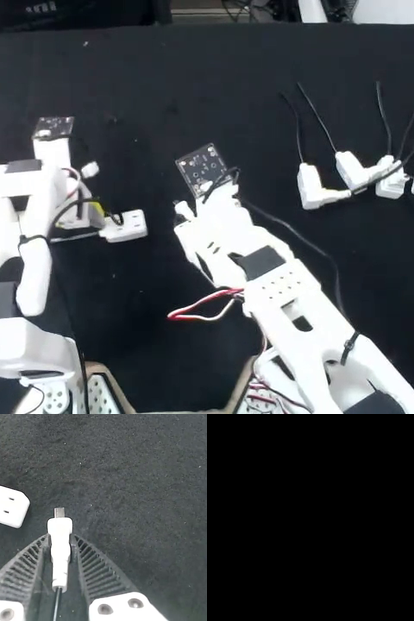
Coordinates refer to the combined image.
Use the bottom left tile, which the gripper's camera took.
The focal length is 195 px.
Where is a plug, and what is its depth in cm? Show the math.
Position in the image: (60, 545)
Endpoints: (59, 507), (59, 589)
Size in pixels = 589 - 507 = 82 px
Actual size: about 5.3 cm
Depth = focal length * actual size / size in pixels = 195 * 5.3 / 82 = 12.6 cm
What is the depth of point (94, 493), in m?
0.193
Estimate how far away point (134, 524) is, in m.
0.184
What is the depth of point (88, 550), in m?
0.115
